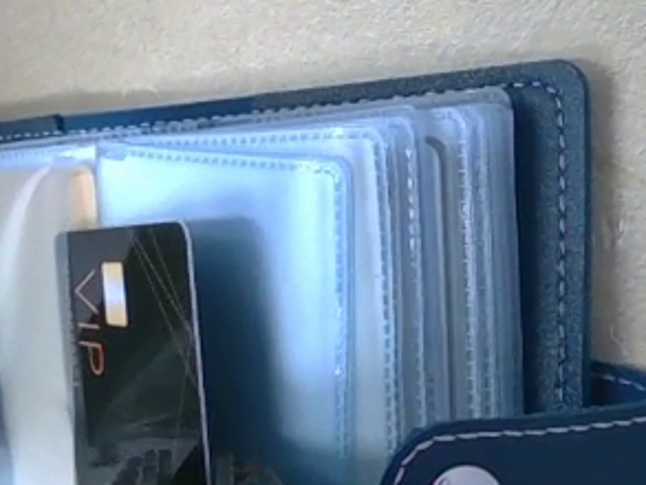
Let me check the distance from the spot at pixel (54,371) to the spot at pixel (510,219). I need it in cm. Tell me briefly.

roughly 10.6cm

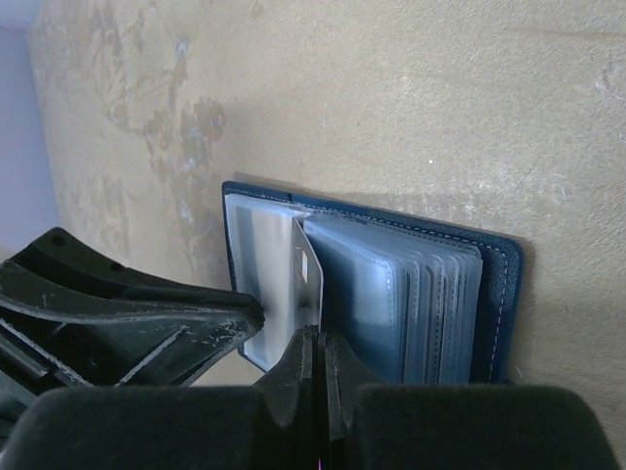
Let me check the distance from the spot at pixel (450,105) to the spot at pixel (309,307). I need it in cm. Tell me briefly.

roughly 8.6cm

